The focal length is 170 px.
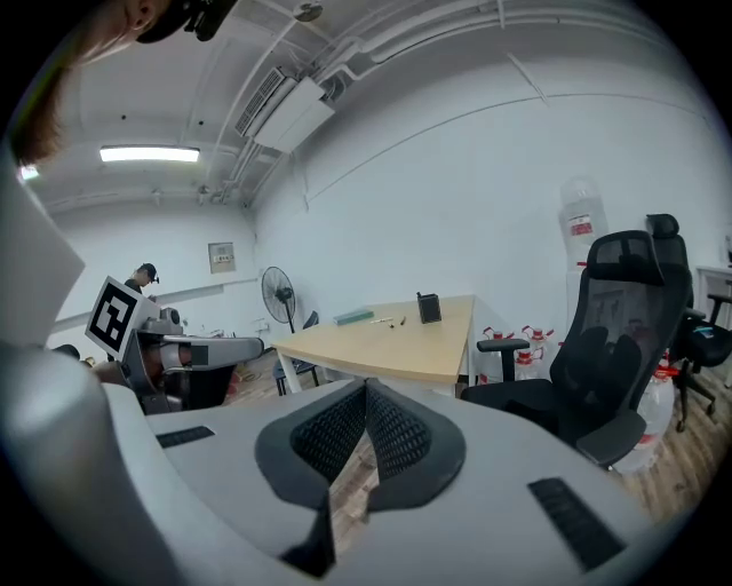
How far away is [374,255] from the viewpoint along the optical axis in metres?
1.557

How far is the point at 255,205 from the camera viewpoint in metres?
2.809

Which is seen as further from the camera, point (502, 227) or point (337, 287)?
point (337, 287)

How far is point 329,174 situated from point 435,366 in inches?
81.39

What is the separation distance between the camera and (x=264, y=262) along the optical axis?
2875mm

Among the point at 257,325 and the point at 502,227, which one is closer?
the point at 502,227

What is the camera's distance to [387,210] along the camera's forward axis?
4.594ft

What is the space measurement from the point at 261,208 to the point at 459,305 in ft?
11.329

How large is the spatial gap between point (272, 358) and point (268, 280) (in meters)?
1.401

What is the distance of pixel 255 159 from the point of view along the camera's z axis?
188.5cm

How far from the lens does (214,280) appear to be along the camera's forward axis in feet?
7.770

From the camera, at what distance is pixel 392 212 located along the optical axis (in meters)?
1.377

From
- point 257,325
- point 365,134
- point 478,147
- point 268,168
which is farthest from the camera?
point 257,325

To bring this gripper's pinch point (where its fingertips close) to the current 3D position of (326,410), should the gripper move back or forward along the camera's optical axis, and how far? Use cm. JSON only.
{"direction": "back", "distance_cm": 3.3}

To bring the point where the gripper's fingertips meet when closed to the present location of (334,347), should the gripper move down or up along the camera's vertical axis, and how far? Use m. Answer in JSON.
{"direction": "down", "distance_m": 0.171}

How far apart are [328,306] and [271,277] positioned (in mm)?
956

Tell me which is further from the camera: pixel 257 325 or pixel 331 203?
pixel 257 325

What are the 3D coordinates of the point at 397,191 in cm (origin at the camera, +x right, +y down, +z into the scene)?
(24.9, -85.0, 131.6)

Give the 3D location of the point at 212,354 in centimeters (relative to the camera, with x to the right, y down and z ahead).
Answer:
(-15.0, 5.9, 12.8)

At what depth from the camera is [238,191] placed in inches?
94.07

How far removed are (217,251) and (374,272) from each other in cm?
286.9

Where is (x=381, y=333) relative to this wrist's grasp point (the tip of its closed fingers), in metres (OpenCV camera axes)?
(0.069, 0.127, 0.651)

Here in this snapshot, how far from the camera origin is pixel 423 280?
133.9cm

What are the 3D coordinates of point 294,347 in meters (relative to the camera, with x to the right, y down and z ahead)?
(-0.355, 0.263, 0.784)

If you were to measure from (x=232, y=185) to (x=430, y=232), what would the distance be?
318.4 centimetres

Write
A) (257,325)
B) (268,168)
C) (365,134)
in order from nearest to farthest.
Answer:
(365,134), (268,168), (257,325)

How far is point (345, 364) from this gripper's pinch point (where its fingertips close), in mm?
482
